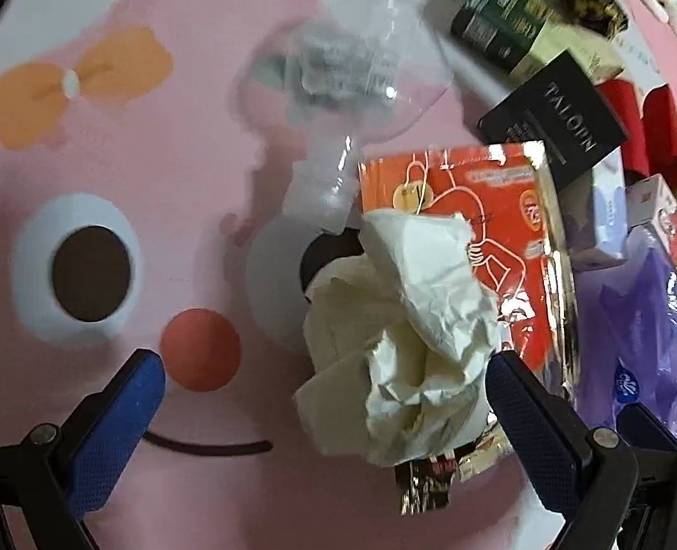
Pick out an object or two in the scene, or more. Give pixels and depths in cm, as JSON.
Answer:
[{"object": "cartoon cloth", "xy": [85, 173], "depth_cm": 14.9}, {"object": "crumpled white paper", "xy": [404, 322], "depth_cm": 11.6}]

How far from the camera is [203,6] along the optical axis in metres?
0.173

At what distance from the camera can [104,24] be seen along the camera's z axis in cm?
15.6

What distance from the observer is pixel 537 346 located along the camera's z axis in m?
0.177

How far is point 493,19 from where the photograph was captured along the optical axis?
0.186m

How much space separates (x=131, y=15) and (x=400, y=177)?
0.590 feet

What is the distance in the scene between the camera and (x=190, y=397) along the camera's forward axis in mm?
151

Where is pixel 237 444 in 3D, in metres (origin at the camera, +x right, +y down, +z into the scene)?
(-0.043, 0.075, 0.154)

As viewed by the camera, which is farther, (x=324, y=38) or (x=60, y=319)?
(x=324, y=38)

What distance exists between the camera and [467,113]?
0.678ft

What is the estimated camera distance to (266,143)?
0.173 meters

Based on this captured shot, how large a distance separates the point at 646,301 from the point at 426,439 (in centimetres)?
15.2

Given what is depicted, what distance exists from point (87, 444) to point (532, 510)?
0.243 m

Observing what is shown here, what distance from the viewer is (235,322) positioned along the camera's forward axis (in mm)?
160

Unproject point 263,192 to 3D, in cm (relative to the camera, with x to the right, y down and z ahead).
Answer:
(-3.4, -3.7, 17.0)

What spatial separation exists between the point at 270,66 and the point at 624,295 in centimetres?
23.4

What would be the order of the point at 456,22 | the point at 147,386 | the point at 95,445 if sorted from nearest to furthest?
the point at 95,445
the point at 147,386
the point at 456,22

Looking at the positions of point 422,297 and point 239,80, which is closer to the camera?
point 422,297
